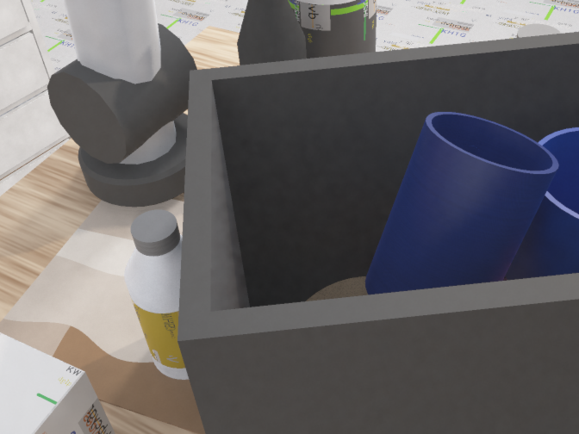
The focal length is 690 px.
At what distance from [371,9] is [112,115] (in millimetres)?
253

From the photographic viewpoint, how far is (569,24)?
99.76 inches

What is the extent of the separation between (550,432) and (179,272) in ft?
0.788

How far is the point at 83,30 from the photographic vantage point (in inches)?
21.76

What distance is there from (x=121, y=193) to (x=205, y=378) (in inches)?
15.04

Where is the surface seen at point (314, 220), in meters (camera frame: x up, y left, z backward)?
(-0.002, -0.018, -0.494)

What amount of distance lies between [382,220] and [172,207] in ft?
0.776

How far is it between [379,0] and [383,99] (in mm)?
2486

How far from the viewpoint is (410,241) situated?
0.350 metres

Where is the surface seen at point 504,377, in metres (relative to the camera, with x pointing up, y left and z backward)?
(-0.073, -0.097, -0.311)

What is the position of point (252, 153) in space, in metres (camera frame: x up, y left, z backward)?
(0.041, 0.024, -0.448)

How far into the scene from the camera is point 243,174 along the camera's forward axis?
0.459 metres

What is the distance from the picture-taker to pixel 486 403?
1.069 ft

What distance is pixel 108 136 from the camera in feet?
1.976

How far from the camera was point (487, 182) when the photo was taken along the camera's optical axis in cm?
32.0

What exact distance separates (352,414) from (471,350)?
67 millimetres

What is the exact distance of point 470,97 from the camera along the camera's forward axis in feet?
1.414

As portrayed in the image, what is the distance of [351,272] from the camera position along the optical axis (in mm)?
537
